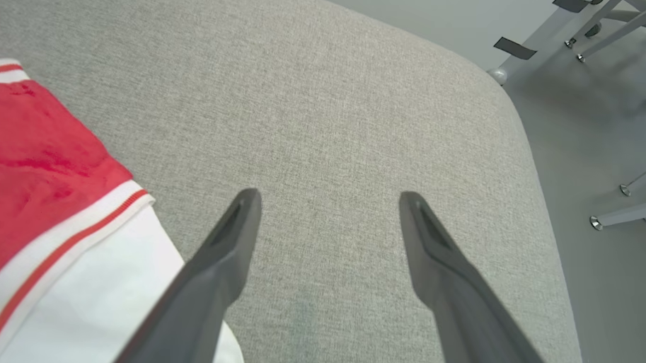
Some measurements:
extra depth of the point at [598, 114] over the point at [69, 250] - 109.7 cm.
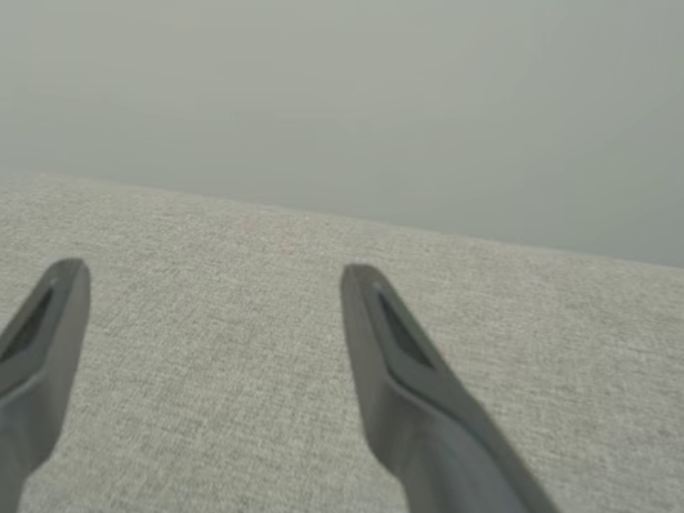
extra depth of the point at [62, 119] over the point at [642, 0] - 15.1 cm.
